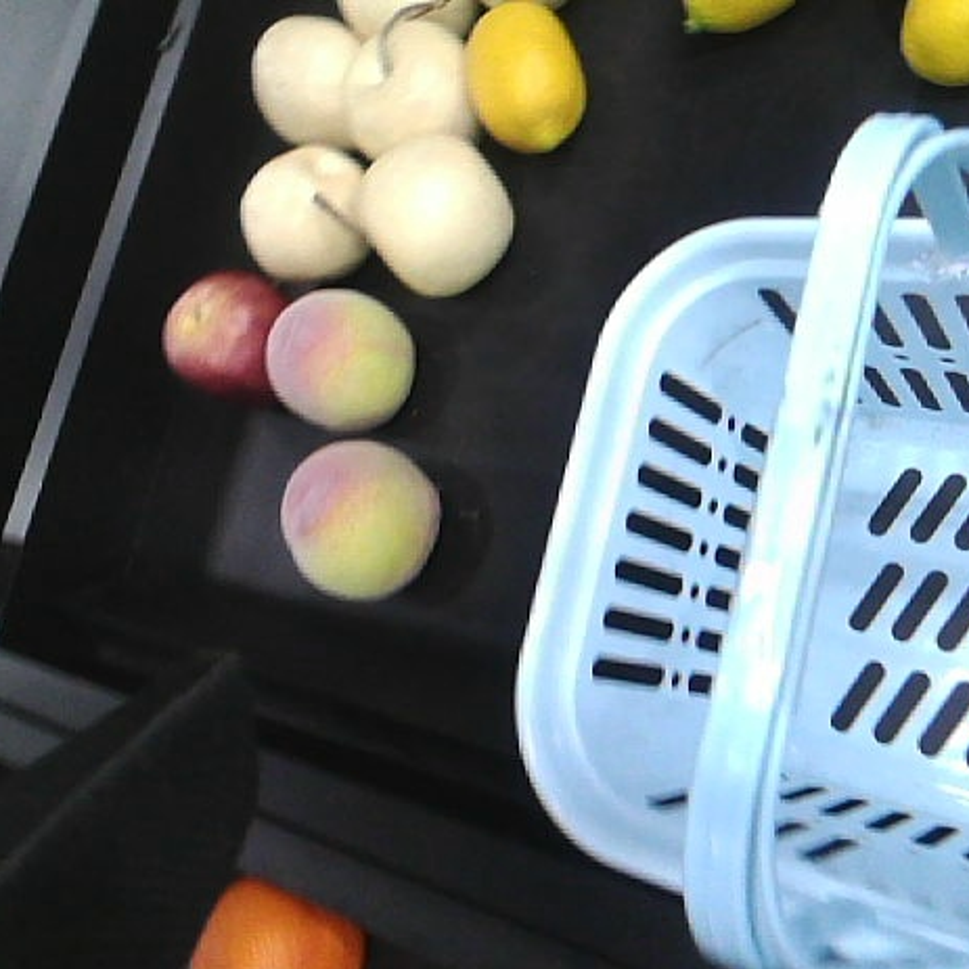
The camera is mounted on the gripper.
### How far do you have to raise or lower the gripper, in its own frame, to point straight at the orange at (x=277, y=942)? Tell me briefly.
Shift 29.6 centimeters down.

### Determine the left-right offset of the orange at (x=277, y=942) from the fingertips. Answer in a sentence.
The sideways correction needed to align the end effector with the orange at (x=277, y=942) is 15.6 centimeters to the left.

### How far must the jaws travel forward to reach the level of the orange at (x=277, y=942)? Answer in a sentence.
The axial distance from the jaws to the orange at (x=277, y=942) is 25.0 centimeters.

